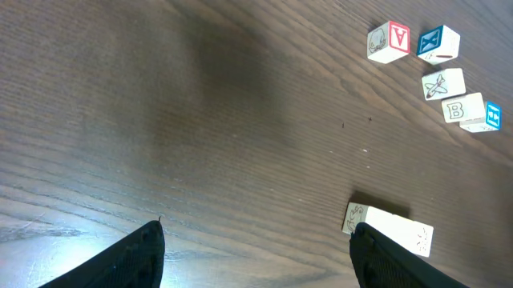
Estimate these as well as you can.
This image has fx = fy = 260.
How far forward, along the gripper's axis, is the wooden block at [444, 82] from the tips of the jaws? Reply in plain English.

Roughly 0.229m ahead of the tips.

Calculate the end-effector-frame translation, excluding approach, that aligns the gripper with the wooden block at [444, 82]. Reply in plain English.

It needs 0.215m right and 0.005m up.

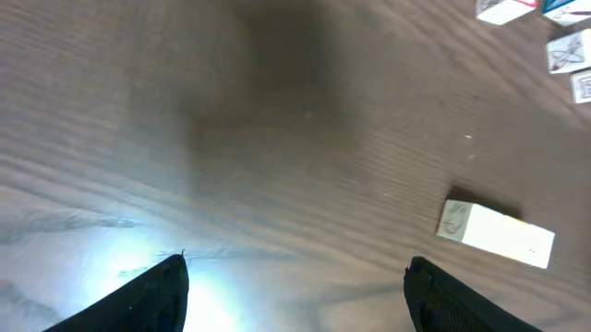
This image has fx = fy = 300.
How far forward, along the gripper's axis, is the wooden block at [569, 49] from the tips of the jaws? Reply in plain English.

Roughly 0.216m ahead of the tips.

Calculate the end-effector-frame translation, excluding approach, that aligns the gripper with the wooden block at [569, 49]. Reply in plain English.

It needs 0.244m right and 0.049m up.

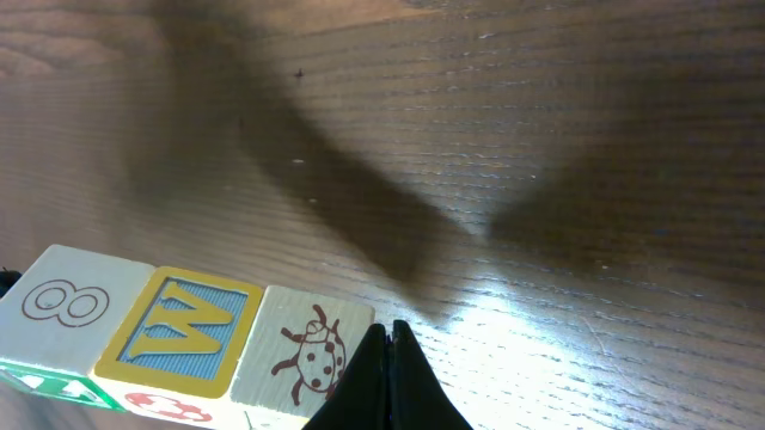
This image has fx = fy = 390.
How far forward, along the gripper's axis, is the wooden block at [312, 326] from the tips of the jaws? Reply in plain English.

Roughly 0.009m ahead of the tips.

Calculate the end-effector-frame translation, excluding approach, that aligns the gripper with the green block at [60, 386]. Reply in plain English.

It needs 0.080m left and 0.009m down.

